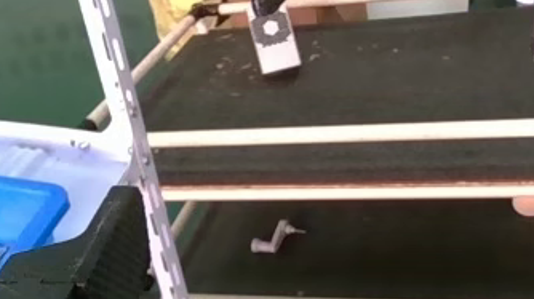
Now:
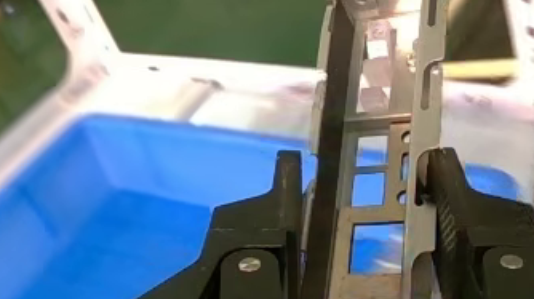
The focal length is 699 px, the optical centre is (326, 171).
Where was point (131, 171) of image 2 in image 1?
out of view
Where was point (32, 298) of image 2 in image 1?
out of view
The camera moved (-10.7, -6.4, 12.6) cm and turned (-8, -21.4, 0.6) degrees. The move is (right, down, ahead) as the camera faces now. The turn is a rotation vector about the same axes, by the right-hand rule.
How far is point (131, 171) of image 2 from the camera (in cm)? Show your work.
Same point in image 1: out of view, so can't triangulate
Depth ~ 58.5 cm
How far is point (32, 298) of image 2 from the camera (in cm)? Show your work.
Same point in image 1: out of view, so can't triangulate
Depth ~ 52.2 cm
